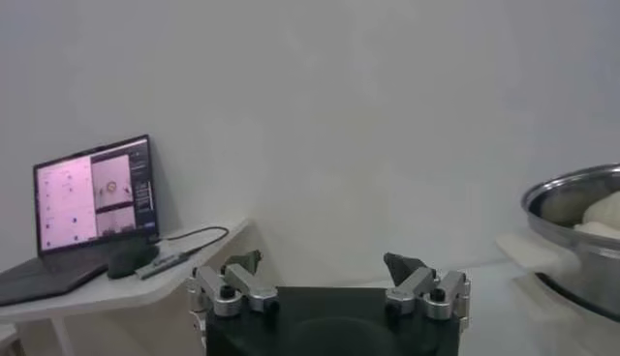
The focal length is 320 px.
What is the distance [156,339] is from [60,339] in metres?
0.310

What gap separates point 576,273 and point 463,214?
1.264ft

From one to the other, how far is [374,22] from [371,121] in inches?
8.04

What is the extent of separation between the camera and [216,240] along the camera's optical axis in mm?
603

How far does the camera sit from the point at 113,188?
0.805 metres

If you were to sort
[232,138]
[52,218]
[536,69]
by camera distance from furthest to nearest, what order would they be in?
[52,218]
[232,138]
[536,69]

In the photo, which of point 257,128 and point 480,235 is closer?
point 480,235

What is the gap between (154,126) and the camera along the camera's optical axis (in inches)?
31.77

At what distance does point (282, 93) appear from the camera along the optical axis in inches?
28.53

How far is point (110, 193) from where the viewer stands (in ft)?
2.641

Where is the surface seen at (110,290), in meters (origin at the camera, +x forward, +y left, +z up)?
(0.483, 0.307, -0.170)

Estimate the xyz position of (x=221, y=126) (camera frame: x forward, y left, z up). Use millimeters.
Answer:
(767, 217, 128)

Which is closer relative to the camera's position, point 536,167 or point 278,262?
point 536,167

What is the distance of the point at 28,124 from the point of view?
89.5 centimetres

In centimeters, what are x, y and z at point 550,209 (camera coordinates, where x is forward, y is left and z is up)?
(42.2, -32.0, -4.0)

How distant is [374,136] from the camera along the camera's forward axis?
2.266ft

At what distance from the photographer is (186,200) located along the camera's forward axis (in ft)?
2.658

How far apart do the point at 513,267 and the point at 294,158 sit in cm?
50.8

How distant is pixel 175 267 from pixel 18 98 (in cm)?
80.1

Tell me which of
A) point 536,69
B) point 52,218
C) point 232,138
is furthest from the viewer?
point 52,218

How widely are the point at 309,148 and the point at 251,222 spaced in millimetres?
232

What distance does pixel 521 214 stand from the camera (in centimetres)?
64.4

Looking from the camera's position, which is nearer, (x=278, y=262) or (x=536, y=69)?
(x=536, y=69)
